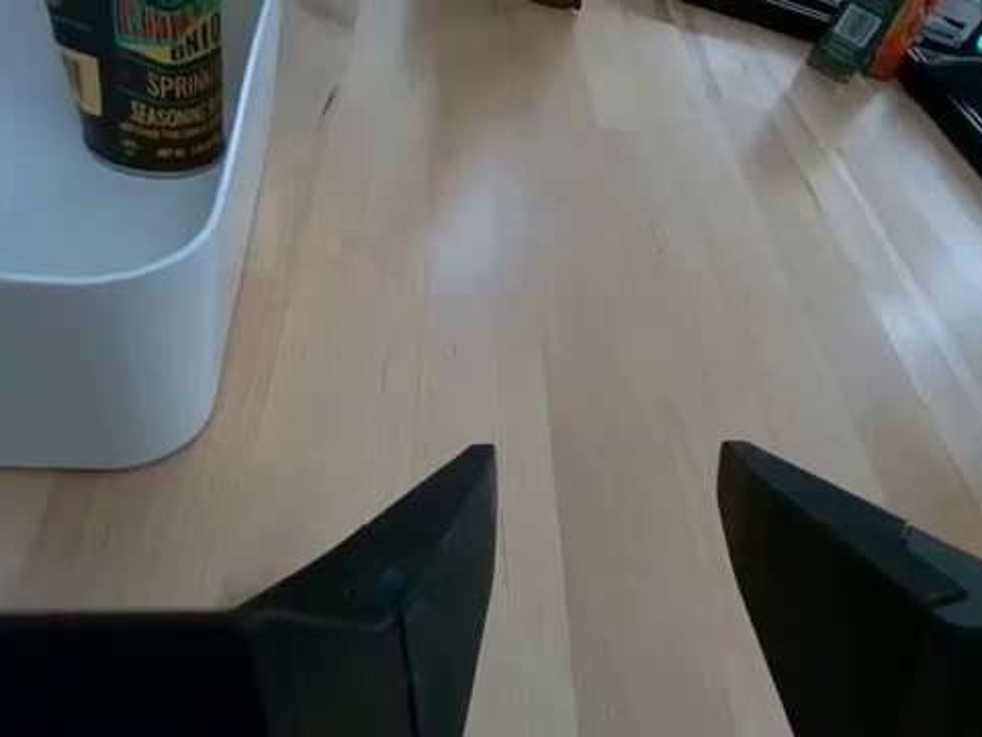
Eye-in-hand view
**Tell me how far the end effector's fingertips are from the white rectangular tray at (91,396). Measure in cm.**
12.6 cm

